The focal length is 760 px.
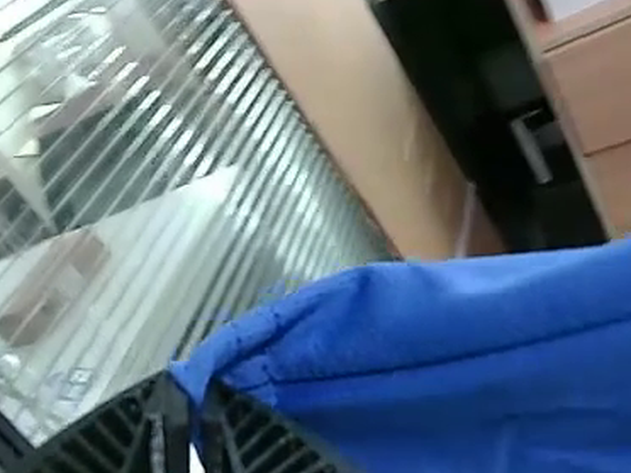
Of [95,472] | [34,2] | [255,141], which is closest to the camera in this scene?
[95,472]

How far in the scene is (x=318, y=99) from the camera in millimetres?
1624

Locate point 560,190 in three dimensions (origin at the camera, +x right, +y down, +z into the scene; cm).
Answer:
(71.2, -13.2, 235.3)

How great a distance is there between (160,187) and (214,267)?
0.14 meters

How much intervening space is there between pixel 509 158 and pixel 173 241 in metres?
1.78

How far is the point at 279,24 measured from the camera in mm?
1611

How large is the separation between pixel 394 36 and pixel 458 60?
0.30 m

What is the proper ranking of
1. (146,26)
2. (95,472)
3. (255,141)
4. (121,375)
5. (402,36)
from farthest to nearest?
(402,36) → (255,141) → (146,26) → (121,375) → (95,472)

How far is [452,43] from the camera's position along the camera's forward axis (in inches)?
96.40

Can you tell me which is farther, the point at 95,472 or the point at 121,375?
the point at 121,375

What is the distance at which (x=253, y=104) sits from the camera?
1391mm

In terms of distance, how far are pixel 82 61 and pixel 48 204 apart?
251 mm

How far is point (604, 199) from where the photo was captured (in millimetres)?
1529

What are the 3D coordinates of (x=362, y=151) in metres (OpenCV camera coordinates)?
(0.100, -0.184, 1.698)

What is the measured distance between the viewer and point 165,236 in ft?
3.36

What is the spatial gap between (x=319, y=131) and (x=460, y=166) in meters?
0.77

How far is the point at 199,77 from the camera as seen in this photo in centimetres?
126.4

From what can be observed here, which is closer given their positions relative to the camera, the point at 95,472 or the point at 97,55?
the point at 95,472

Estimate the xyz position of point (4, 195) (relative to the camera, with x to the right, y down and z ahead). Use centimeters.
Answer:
(-33.6, -4.5, 80.1)

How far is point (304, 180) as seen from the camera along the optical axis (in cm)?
145.0

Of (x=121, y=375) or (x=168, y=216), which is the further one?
(x=168, y=216)

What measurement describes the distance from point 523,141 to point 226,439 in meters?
2.53

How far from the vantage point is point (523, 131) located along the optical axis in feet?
8.25
